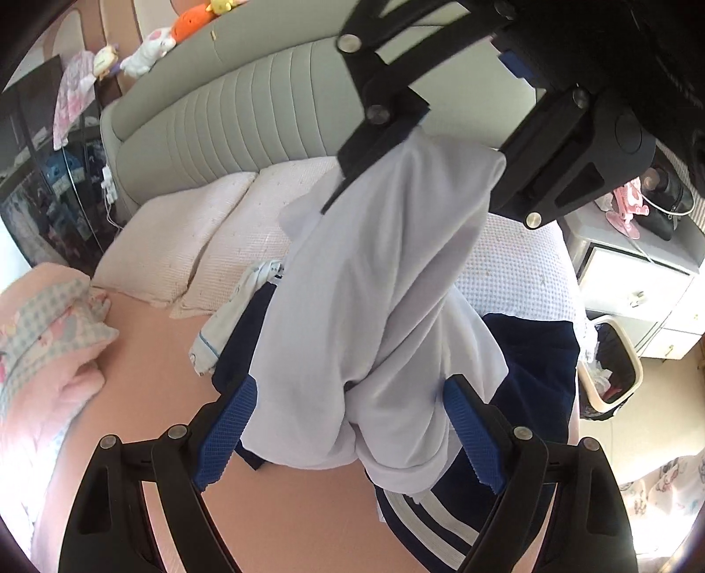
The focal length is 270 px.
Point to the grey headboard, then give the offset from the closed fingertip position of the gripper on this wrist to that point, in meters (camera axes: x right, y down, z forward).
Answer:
(212, 124), offset (-0.379, -0.524, 0.434)

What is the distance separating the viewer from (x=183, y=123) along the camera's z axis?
568 millimetres

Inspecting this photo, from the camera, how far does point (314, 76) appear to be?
1.457 feet

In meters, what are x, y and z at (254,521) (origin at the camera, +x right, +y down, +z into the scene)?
(-0.115, 0.260, 0.234)

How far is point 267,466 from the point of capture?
0.28m

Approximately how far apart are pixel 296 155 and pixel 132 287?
56.5 cm

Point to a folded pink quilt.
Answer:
(49, 340)

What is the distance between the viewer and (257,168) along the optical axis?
654mm

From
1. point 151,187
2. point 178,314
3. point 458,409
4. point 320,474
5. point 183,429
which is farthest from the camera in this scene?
point 151,187

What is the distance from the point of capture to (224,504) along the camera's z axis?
0.25 meters

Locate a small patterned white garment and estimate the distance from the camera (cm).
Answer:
[229,326], 32.0 cm

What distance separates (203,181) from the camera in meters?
0.72

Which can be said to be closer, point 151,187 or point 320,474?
point 320,474

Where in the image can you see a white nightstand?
[639, 282]

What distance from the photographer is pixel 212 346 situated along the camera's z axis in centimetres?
31.6

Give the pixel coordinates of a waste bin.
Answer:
(613, 366)

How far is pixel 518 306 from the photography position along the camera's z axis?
0.29 m

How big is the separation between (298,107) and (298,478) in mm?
701

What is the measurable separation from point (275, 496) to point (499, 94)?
2.407 feet

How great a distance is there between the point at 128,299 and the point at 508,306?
33.59 inches

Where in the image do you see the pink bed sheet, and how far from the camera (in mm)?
[150, 362], 421 mm

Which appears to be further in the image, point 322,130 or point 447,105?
point 322,130

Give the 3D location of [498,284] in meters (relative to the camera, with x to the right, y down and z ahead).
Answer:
(0.181, -0.022, 0.302)
